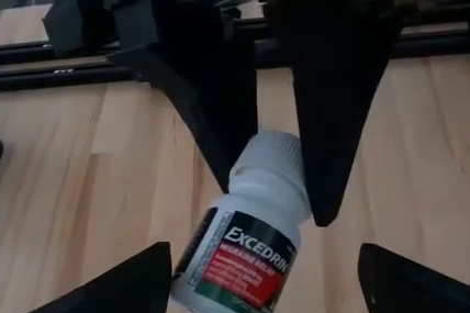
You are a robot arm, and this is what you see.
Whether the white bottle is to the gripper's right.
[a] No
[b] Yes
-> [a]
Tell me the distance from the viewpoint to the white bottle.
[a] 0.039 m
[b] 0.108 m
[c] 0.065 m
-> [b]
